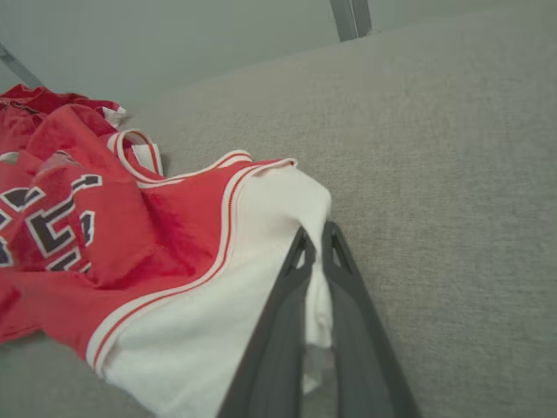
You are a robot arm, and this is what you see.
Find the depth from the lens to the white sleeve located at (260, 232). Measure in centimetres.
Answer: About 14.5 cm
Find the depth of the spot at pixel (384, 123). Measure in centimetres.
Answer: About 20.5 cm
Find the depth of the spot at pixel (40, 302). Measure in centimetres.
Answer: About 18.6 cm
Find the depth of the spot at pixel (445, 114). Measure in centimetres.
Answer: About 18.7 cm
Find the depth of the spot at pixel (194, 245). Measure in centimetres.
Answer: About 18.8 cm
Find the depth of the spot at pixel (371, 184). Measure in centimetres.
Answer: About 17.8 cm
